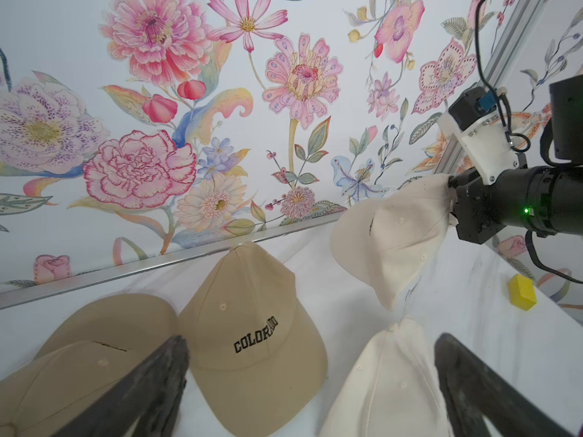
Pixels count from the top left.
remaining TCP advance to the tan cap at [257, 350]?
6.2 inches along the approach axis.
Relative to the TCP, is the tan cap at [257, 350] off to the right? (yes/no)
no
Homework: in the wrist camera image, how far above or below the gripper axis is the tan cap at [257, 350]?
It's 8.9 inches down.
